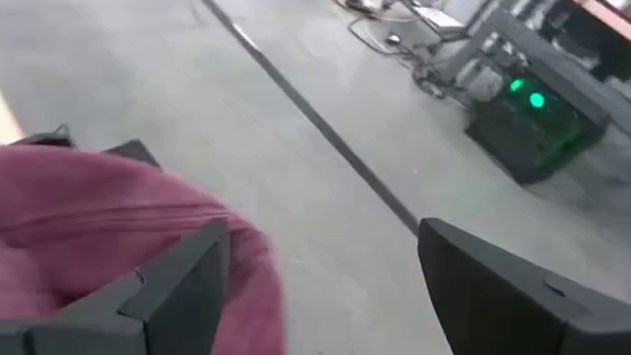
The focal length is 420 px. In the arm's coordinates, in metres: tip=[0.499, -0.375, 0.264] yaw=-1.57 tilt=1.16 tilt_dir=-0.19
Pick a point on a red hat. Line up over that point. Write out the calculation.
Red hat: at (40, 235)
Going straight down, the gripper lands at: (227, 340)
Offset right in the image ≈ -0.082 m
Offset up in the image ≈ 0.036 m
Image right, in the arm's axes = (cos(yaw), sin(yaw)) = (cos(-1.57), sin(-1.57)) = (0.001, -1.000)
Image up, in the arm's axes = (-sin(yaw), cos(yaw)) = (1.000, 0.001)
Move = offset right * image right + offset up * image up = -0.082 * (0.001, -1.000) + 0.036 * (1.000, 0.001) = (0.036, 0.082) m
Target = tip + move = (0.499, -0.375) + (0.036, 0.082) = (0.535, -0.293) m
Distance to move = sqrt(0.036^2 + 0.082^2) = 0.090 m
Lined up already (within 0.02 m)? 0.090 >= 0.02, so no
